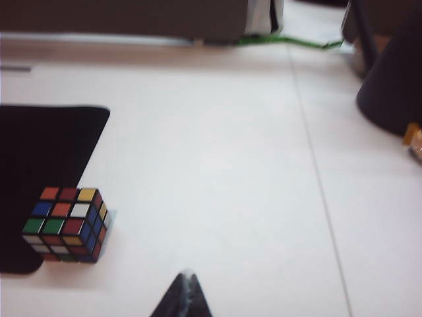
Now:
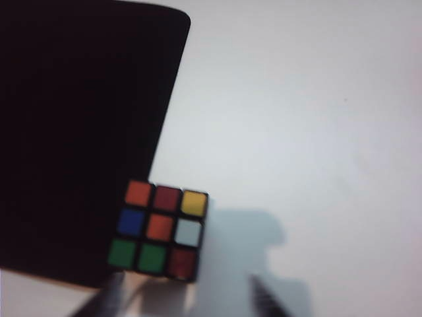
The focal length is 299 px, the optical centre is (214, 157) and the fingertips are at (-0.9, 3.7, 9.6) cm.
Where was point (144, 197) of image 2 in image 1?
[53, 194]
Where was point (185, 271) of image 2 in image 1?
[75, 230]
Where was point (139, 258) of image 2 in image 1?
[44, 227]
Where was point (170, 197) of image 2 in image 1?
[71, 192]
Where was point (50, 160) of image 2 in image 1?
out of view
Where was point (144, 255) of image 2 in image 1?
[47, 225]
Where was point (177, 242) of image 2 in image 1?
[71, 216]
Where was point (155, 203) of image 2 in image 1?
[60, 197]
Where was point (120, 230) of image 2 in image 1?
[34, 213]
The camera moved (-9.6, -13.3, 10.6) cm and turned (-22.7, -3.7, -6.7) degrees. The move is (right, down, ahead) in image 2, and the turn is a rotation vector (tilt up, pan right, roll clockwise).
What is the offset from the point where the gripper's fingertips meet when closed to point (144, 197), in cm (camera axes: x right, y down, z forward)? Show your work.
In image 1: (53, 194)
Lens distortion: small
With the camera's turn undone = (53, 194) rotated by (22.7, 3.7, 6.7) degrees = (75, 56)
Shift in y = 56 - 197 = -141 px
Pixels from centre = 56 - 157 = -101 px
Depth = (focal length * move down - pixels from centre * move ahead) / shift = (299 * (-13.3) - (-101) * 10.6) / (-141) = (-3976.7 - (-1070.6)) / (-141) = -2906.1 / (-141) = 20.6 cm
Right of the camera = (x - centre x) * depth / focal length = (144 - 214) * 20.6 / 299 = -4.8 cm
Down from the camera = (y - centre y) * depth / focal length = (197 - 157) * 20.6 / 299 = 2.8 cm
Offset = (right, down, depth) - fingertips = (-4.8, 2.8, 20.6) - (-0.9, 3.7, 9.6) = (-3.9, -0.9, 11.0) cm
Is that point where the fingertips would close? no
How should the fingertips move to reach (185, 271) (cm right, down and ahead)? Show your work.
In image 1: (75, 230)
Lens distortion: small
With the camera's turn undone = (75, 230) rotated by (22.7, 3.7, 6.7) degrees = (98, 95)
Shift in y = 95 - 271 = -176 px
Pixels from centre = 95 - 157 = -62 px
Depth = (focal length * move down - pixels from centre * move ahead) / shift = (299 * (-13.3) - (-62) * 10.6) / (-176) = (-3976.7 - (-657.2)) / (-176) = -3319.5 / (-176) = 18.9 cm
Right of the camera = (x - centre x) * depth / focal length = (185 - 214) * 18.9 / 299 = -1.8 cm
Down from the camera = (y - centre y) * depth / focal length = (271 - 157) * 18.9 / 299 = 7.2 cm
Offset = (right, down, depth) - fingertips = (-1.8, 7.2, 18.9) - (-0.9, 3.7, 9.6) = (-0.9, 3.5, 9.3) cm
Is that point where the fingertips would close? no
